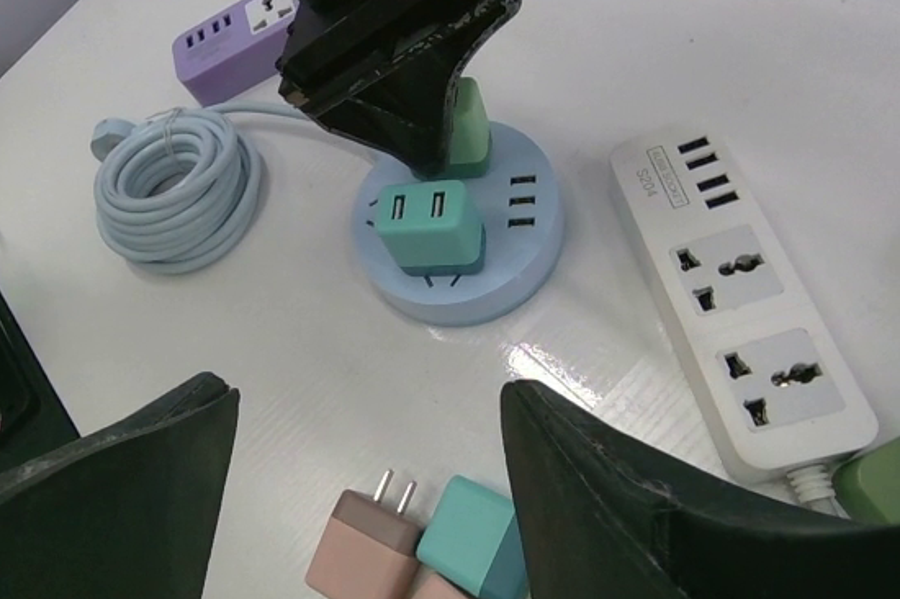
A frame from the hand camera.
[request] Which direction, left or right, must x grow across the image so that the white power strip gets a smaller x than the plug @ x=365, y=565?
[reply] left
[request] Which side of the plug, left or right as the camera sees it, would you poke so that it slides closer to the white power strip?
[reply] left
